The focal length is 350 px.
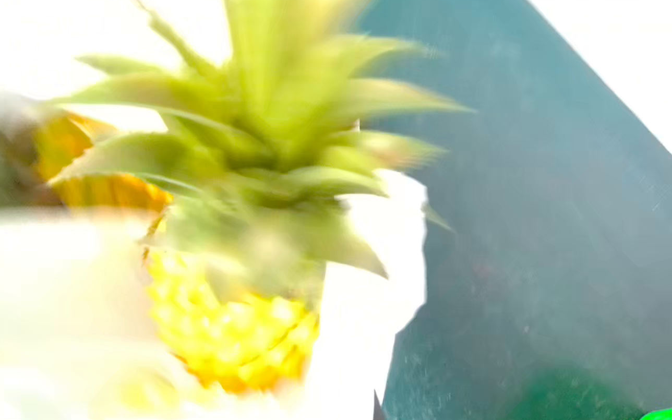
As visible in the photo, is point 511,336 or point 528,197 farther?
point 528,197

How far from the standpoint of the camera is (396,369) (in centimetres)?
28.6

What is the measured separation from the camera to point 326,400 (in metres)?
0.078

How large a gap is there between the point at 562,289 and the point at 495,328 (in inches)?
3.20

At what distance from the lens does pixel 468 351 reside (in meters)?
0.297

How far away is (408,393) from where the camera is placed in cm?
27.9

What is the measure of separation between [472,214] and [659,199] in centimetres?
23.3

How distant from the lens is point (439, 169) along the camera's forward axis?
362 mm

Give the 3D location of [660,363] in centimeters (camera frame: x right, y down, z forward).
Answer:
(29.7, 13.1, 31.1)

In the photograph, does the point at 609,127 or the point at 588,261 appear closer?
the point at 588,261

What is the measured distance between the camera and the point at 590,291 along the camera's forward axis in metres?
0.330

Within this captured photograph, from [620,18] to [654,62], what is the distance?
0.216 ft

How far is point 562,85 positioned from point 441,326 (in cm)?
34.0

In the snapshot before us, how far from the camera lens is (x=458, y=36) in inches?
17.57

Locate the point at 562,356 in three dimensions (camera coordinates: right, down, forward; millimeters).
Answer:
(200, 120, 304)

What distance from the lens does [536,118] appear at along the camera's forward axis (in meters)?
0.408

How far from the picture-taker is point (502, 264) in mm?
330

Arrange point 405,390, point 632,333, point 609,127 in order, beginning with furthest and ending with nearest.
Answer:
point 609,127, point 632,333, point 405,390

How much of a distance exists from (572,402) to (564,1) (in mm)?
469

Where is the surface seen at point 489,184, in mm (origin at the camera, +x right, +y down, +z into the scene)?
(162, -25, 363)

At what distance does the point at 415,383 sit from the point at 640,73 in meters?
0.456

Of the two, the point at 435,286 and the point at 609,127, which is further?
the point at 609,127

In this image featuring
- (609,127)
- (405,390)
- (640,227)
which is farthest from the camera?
(609,127)
